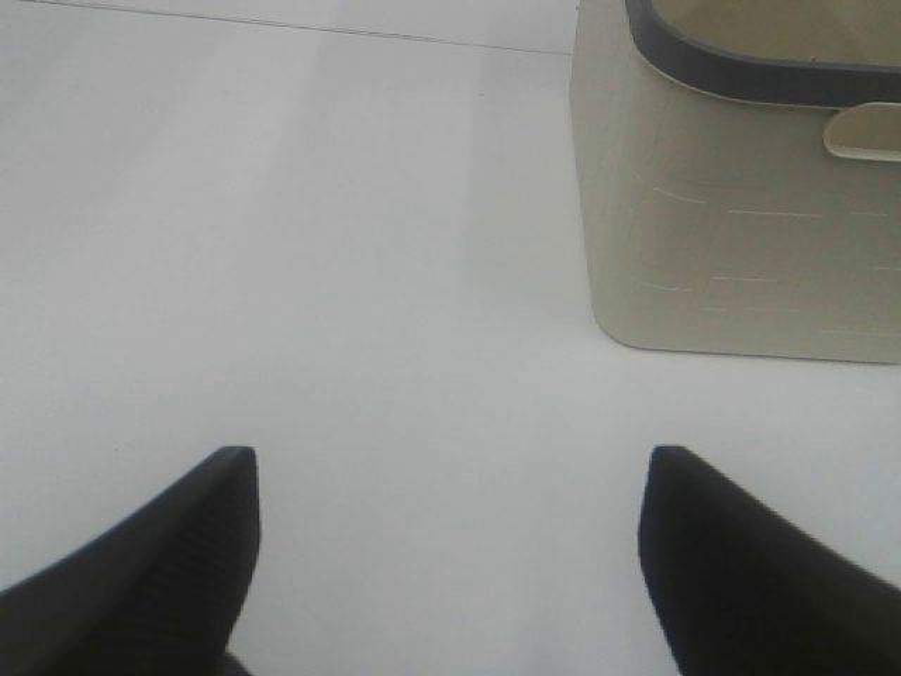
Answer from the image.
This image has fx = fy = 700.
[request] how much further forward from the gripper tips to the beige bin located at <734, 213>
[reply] 9.4 in
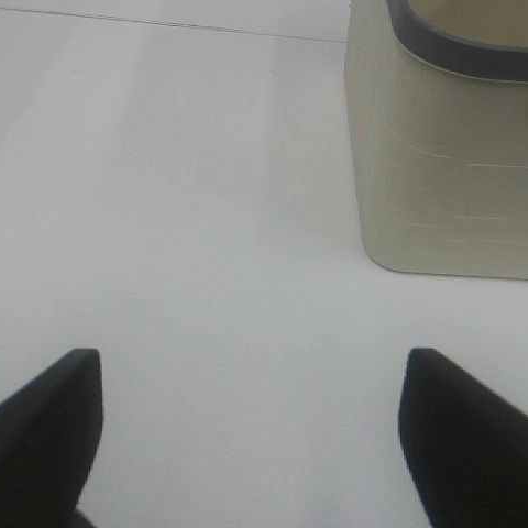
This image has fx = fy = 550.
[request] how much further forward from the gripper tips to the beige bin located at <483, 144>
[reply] 9.1 in
